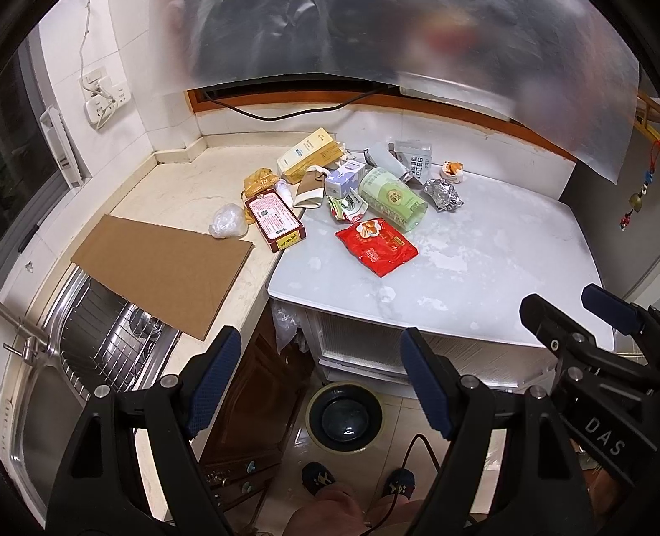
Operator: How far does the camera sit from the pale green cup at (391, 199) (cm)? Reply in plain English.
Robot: Somewhere near 40.0 centimetres.
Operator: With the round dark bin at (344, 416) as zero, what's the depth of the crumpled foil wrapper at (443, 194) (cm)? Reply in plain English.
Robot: -42.1 centimetres.
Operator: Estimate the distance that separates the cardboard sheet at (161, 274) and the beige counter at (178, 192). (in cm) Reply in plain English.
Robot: Estimated: 28.3 centimetres.
